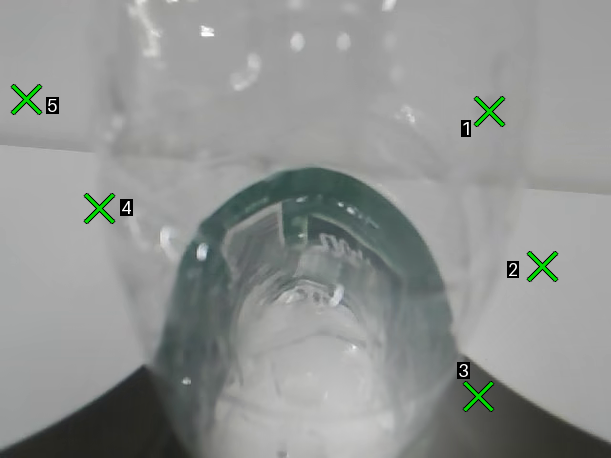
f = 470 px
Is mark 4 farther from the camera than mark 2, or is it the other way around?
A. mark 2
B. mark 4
B. mark 4
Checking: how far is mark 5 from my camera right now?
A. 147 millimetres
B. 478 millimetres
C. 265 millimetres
B. 478 millimetres
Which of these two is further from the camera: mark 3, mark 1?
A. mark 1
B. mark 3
A. mark 1
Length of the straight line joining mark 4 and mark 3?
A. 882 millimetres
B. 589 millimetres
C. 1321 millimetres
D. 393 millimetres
D. 393 millimetres
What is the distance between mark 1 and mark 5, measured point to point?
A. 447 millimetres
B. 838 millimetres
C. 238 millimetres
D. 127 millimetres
A. 447 millimetres
